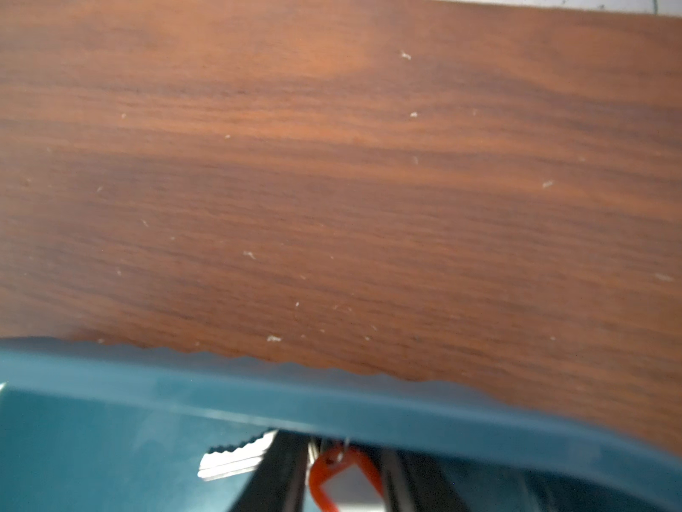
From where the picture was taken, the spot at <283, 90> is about 13 cm away.
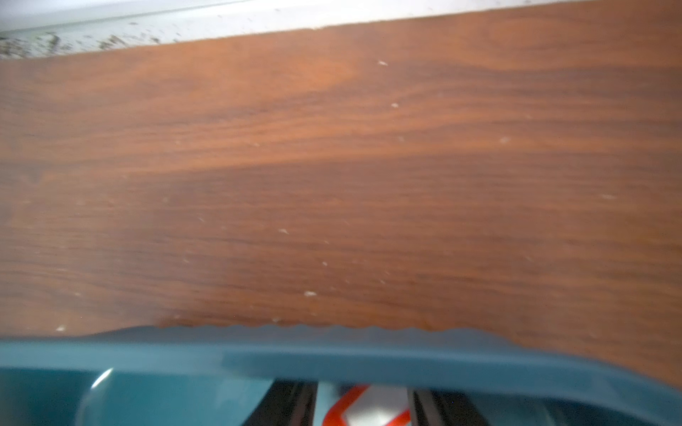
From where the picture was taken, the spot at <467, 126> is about 12 cm away.
